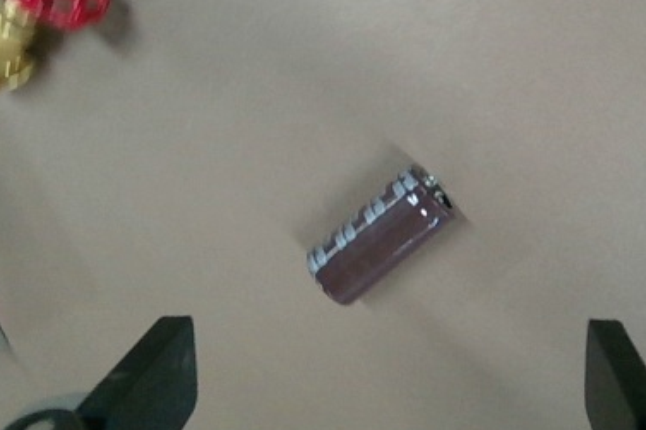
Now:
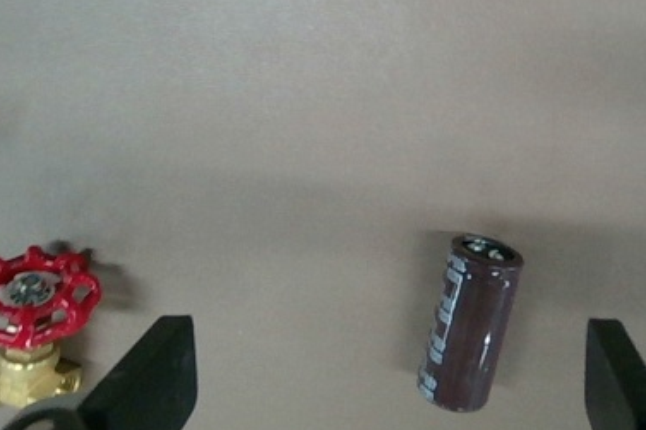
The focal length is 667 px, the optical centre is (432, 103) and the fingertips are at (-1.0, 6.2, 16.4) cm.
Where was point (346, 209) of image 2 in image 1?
[344, 86]
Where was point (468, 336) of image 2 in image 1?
[378, 241]
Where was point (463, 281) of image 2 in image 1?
[403, 198]
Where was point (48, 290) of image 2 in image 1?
out of view
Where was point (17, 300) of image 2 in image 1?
out of view
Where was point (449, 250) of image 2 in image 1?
[407, 169]
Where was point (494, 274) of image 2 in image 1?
[431, 208]
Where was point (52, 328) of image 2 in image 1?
[49, 10]
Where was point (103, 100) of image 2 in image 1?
out of view
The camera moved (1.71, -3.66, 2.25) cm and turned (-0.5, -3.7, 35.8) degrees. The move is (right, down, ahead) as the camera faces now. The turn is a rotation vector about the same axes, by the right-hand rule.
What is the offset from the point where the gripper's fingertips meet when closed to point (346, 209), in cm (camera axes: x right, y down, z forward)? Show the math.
In image 1: (344, 86)
Lens distortion: small
With the camera's turn undone = (344, 86) rotated by (0.5, 3.7, -35.8) degrees = (390, 122)
Disparity in y = 122 - 209 = -87 px
Pixels from centre = 122 - 103 = 19 px
Depth = (focal length * move down - pixels from centre * move ahead) / disparity = (667 * (-3.66) - 19 * 2.25) / (-87) = (-2441.22 - 42.75) / (-87) = -2483.97 / (-87) = 28.6 cm
Right of the camera = (x - centre x) * depth / focal length = (346 - 432) * 28.6 / 667 = -3.7 cm
Down from the camera = (y - centre y) * depth / focal length = (209 - 103) * 28.6 / 667 = 4.5 cm
From the fingertips = (right, down, depth) - fingertips = (-3.7, 4.5, 28.6) - (-1.0, 6.2, 16.4) = (-2.7, -1.7, 12.2) cm
Is that point where the fingertips would close? no
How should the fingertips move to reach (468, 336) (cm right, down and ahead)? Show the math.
In image 1: (378, 241)
Lens distortion: small
With the camera's turn undone = (378, 241) rotated by (0.5, 3.7, -35.8) degrees = (507, 228)
Disparity in y = 228 - 336 = -108 px
Pixels from centre = 228 - 103 = 125 px
Depth = (focal length * move down - pixels from centre * move ahead) / disparity = (667 * (-3.66) - 125 * 2.25) / (-108) = (-2441.22 - 281.25) / (-108) = -2722.47 / (-108) = 25.2 cm
Right of the camera = (x - centre x) * depth / focal length = (468 - 432) * 25.2 / 667 = 1.4 cm
Down from the camera = (y - centre y) * depth / focal length = (336 - 103) * 25.2 / 667 = 8.8 cm
From the fingertips = (right, down, depth) - fingertips = (1.4, 8.8, 25.2) - (-1.0, 6.2, 16.4) = (2.4, 2.6, 8.8) cm
Is that point where the fingertips would close? no
